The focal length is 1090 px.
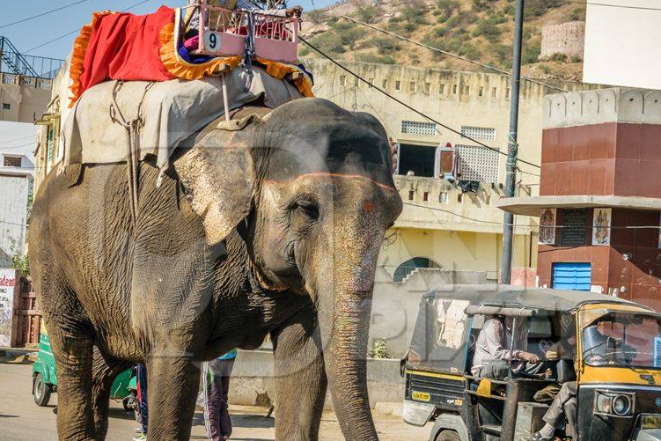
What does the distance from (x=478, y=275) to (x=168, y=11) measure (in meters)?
17.9

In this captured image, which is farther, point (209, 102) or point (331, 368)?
point (209, 102)

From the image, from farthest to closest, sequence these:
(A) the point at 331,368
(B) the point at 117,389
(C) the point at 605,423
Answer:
(B) the point at 117,389 → (C) the point at 605,423 → (A) the point at 331,368

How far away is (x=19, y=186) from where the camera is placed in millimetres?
50677

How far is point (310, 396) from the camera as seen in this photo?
7.42 meters

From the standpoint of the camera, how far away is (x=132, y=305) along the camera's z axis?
7650 mm

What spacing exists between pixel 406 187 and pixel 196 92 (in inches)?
1154

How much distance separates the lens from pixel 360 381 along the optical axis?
6.47 m

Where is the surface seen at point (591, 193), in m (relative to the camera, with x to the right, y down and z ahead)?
(5.72, -0.60, 23.65)

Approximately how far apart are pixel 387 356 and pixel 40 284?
14607 mm

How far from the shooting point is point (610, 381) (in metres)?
11.5

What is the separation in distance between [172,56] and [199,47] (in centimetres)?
23

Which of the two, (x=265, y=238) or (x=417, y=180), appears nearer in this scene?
(x=265, y=238)

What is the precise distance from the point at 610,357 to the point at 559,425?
0.93 metres

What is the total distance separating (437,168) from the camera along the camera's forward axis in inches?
1520

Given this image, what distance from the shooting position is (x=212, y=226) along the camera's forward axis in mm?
7262

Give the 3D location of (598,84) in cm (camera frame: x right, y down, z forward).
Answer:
(924, -467, 3715)

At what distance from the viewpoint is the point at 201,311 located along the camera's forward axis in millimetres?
7231

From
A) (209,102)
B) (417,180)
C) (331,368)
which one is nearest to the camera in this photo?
(331,368)

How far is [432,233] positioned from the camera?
38.1m

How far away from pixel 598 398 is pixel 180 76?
6.05 m

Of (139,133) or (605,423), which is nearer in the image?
(139,133)

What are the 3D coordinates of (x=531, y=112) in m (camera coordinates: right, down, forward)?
(7.21, -3.89, 38.86)
